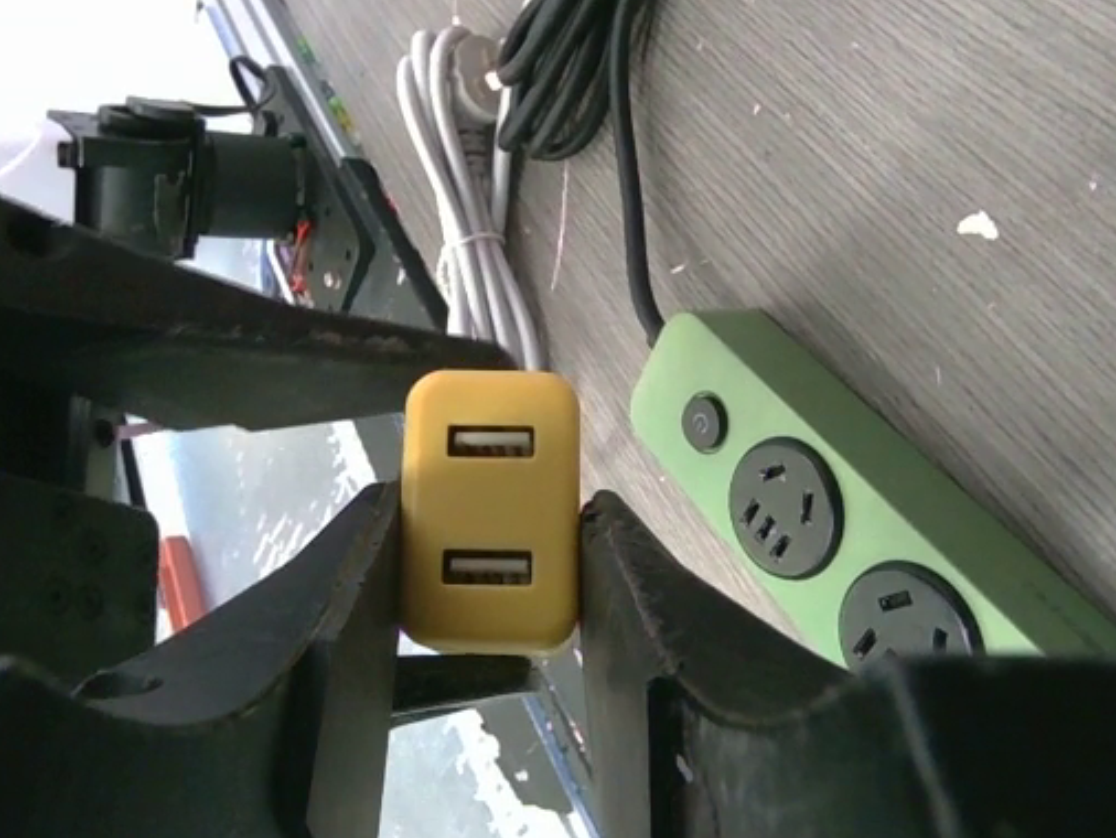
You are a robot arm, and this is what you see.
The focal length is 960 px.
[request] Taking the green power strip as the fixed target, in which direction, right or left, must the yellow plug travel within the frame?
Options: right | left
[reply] right
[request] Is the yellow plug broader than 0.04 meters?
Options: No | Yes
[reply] No
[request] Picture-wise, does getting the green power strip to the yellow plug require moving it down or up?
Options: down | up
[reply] up
